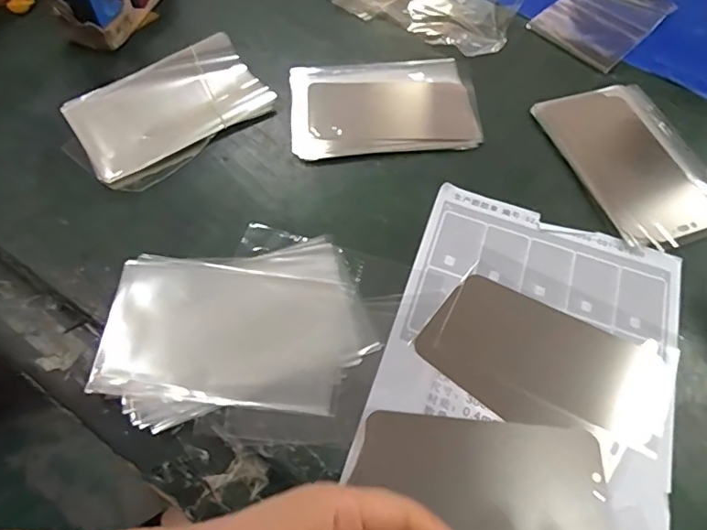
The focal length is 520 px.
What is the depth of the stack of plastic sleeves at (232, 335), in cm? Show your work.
Opposite edges: (90, 372), (380, 342)
True size ≈ 22.0 cm
Size in pixels = √((380 - 90)² + (372 - 342)²) = 292 px
Distance from the camera = focal length · true size / size in pixels = 520 · 22.0 / 292 = 39.2 cm
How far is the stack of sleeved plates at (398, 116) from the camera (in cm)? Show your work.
Opposite edges: (291, 114), (475, 105)
True size ≈ 17.7 cm
Size in pixels = √((475 - 291)² + (114 - 105)²) = 184 px
Distance from the camera = focal length · true size / size in pixels = 520 · 17.7 / 184 = 50.0 cm
